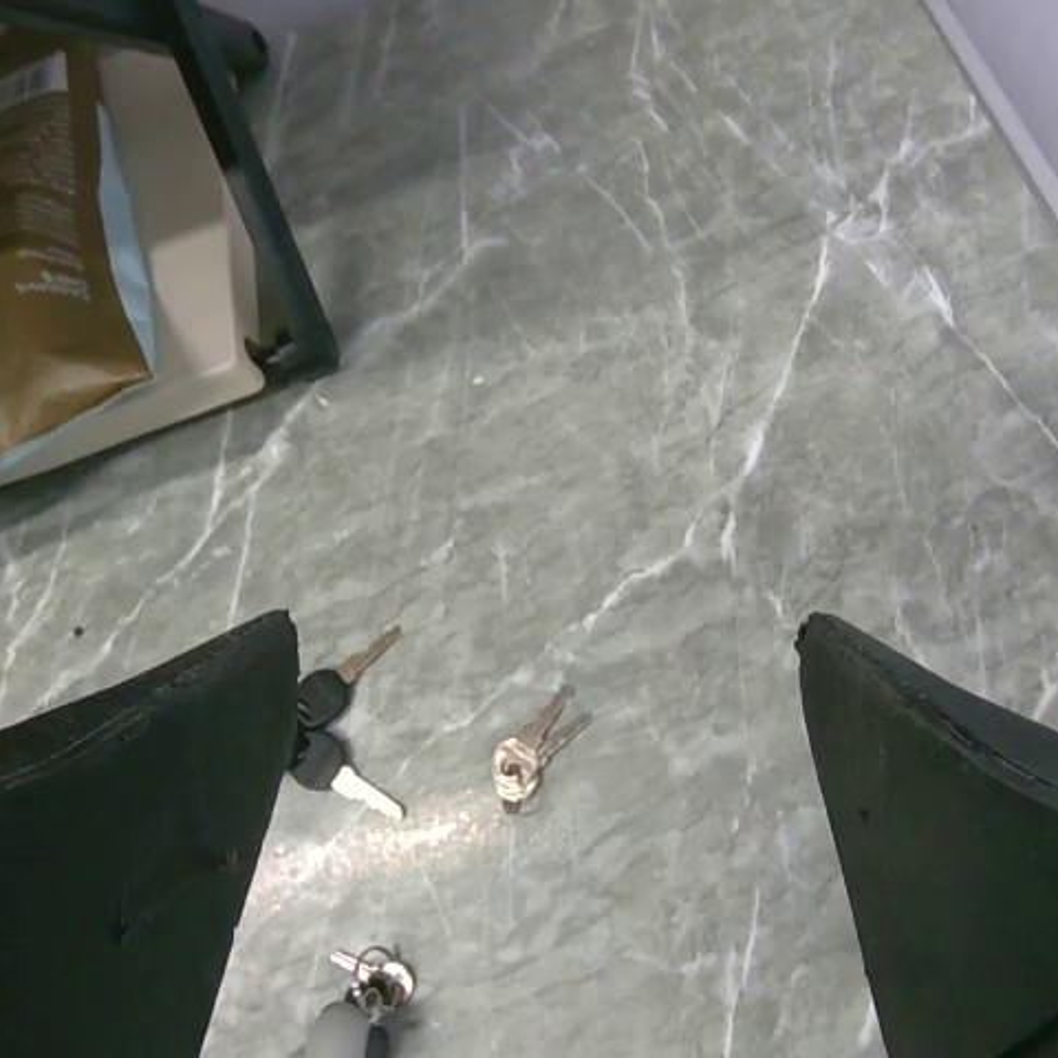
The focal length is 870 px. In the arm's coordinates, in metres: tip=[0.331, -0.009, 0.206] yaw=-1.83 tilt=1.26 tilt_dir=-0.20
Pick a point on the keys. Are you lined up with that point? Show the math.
Keys: at (530, 750)
Where the gripper would land if it went straight down: (669, 763)
Error right in the picture ≈ -0.054 m
Error up in the picture ≈ 0.006 m
Picture right, in the arm's axes = (cos(yaw), sin(yaw)) = (cos(-1.83), sin(-1.83)) = (-0.256, -0.967)
Picture up, in the arm's axes = (-sin(yaw), cos(yaw)) = (0.967, -0.256)
Move = error right * picture right + error up * picture up = -0.054 * (-0.256, -0.967) + 0.006 * (0.967, -0.256) = (0.020, 0.051) m
Goal = tip + move = (0.331, -0.009) + (0.020, 0.051) = (0.351, 0.042) m
Length of the move = sqrt(0.020^2 + 0.051^2) = 0.055 m
Lined up (within 0.02 m)? 0.055 >= 0.02, so no
